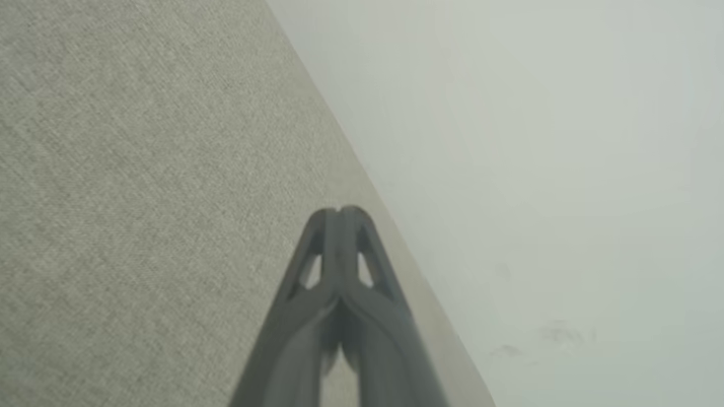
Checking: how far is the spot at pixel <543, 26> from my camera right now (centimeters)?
56.9 centimeters.
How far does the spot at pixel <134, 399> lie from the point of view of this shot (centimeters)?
18.2 centimeters.
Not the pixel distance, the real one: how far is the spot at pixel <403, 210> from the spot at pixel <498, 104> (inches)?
8.4 inches.
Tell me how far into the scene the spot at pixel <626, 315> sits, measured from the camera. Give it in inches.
32.8 inches.
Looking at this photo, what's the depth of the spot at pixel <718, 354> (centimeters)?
86.5 centimeters.
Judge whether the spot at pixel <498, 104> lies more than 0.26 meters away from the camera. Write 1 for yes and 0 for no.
1
